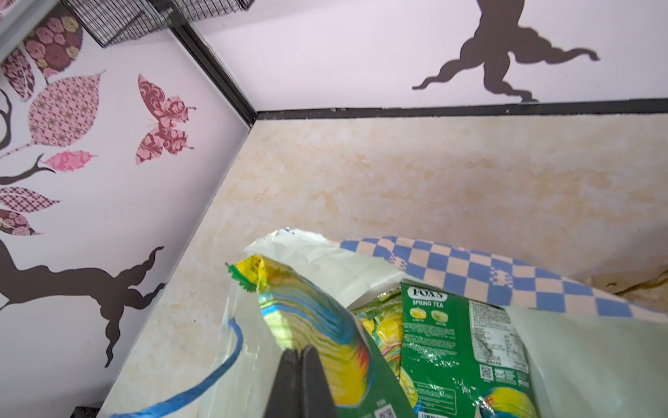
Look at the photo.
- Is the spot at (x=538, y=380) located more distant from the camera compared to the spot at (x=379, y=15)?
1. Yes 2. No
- 2. No
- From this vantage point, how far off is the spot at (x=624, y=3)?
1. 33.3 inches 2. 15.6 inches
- 2. 15.6 inches
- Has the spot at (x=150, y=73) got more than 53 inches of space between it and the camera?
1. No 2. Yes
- 1. No
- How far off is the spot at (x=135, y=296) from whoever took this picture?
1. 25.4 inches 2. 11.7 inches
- 1. 25.4 inches
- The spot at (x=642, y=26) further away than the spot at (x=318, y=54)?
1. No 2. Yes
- 1. No
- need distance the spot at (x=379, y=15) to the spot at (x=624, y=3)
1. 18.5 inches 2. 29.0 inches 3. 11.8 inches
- 3. 11.8 inches
